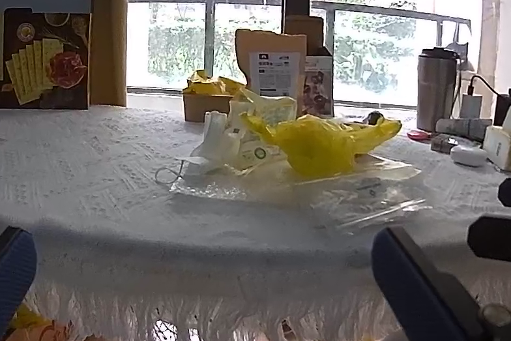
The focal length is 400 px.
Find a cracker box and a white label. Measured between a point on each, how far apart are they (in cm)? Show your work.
Cracker box: pixel (21, 26), depth ~ 79.7 cm
White label: pixel (274, 70), depth ~ 73.3 cm
Difference across the image ~ 54.0 cm
Depth difference = 79.7 - 73.3 = 6.4 cm
Straight-line distance = sqrt(difference across the image**2 + depth difference**2) = sqrt(54.0**2 + 6.4**2) = 54.4 cm
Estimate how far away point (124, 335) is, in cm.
34.3
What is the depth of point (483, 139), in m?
0.586
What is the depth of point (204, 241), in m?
0.334
